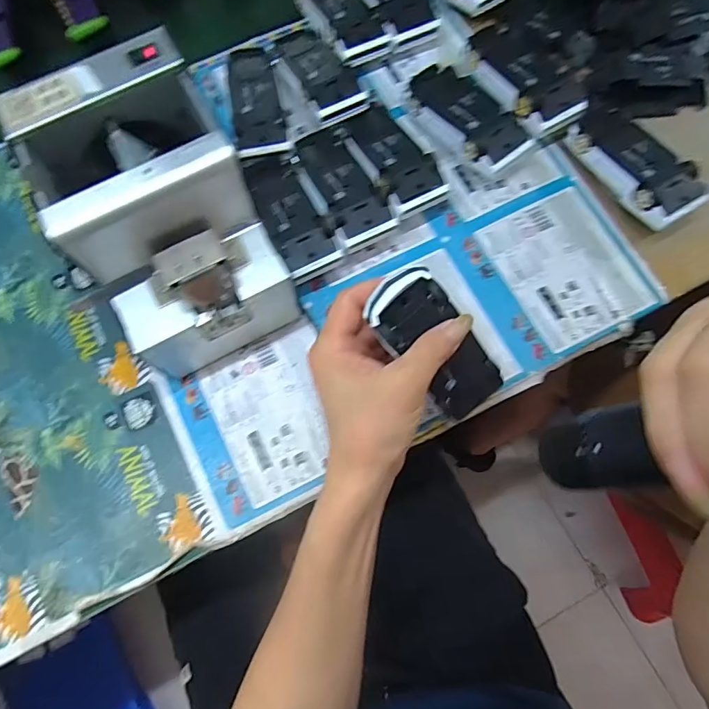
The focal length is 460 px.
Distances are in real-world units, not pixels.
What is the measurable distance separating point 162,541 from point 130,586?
39 millimetres

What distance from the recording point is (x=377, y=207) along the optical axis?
15.67 inches

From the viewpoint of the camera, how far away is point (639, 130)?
1.434 ft

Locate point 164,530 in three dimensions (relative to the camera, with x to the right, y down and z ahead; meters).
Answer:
(-0.152, 0.142, 0.354)

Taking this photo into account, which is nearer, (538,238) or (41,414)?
(41,414)

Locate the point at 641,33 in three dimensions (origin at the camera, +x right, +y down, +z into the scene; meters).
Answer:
(0.289, -0.324, 0.489)

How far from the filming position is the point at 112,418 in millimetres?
379

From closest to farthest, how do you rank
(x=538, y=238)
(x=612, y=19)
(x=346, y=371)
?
(x=346, y=371)
(x=538, y=238)
(x=612, y=19)

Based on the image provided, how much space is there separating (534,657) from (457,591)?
9.5 cm

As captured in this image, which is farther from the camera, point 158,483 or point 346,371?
point 158,483

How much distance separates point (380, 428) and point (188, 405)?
0.191 meters

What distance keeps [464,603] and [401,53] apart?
60.5 centimetres

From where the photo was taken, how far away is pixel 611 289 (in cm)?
42.1

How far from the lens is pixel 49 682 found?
3.084ft

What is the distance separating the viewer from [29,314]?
408 millimetres

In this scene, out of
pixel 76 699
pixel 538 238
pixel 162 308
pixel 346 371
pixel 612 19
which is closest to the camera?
pixel 346 371

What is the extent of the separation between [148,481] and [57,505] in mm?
76

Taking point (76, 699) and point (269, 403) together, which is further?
point (76, 699)

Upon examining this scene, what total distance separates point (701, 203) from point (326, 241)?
321 mm

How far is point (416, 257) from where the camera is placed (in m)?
0.428

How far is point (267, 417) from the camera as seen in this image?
1.255ft

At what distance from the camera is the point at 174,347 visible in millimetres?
378

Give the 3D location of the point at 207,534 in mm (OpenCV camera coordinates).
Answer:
(-117, 144, 354)
